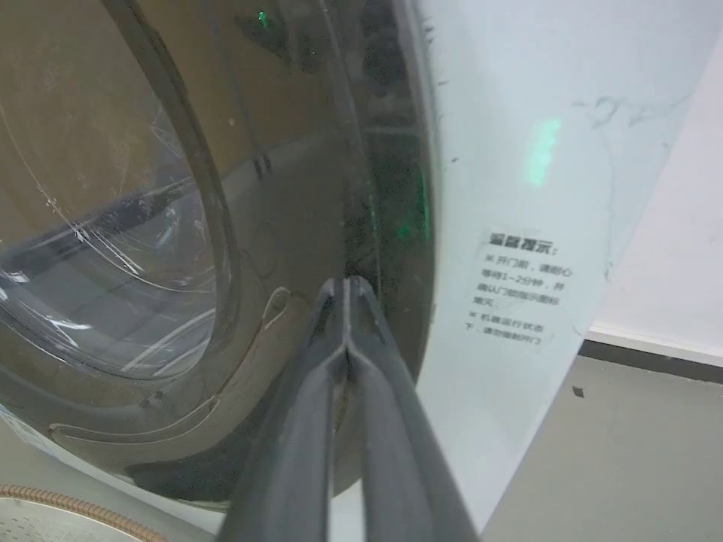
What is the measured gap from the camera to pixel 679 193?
0.57 meters

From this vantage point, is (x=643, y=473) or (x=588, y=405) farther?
(x=588, y=405)

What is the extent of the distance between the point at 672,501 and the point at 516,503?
241mm

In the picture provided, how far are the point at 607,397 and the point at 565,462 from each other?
0.612 ft

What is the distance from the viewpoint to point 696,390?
0.73m

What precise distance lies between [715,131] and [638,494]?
1.754ft

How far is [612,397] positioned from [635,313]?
16.1cm

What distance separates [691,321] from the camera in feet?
2.24

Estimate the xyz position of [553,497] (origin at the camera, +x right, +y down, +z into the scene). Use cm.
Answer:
(28.0, 33.1, 54.8)

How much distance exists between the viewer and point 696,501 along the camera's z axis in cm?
54.7

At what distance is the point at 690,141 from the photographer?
529 millimetres

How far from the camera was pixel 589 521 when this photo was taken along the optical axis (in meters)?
0.52

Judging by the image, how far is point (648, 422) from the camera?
661 millimetres

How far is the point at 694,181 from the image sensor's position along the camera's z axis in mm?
556

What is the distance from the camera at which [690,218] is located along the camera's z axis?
0.59 metres

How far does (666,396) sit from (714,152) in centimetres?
45.0

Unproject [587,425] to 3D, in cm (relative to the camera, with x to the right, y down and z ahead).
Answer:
(39.0, 26.7, 65.2)

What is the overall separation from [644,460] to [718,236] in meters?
0.38

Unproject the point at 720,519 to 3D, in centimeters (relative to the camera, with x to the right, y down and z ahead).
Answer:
(51.9, 35.9, 52.7)
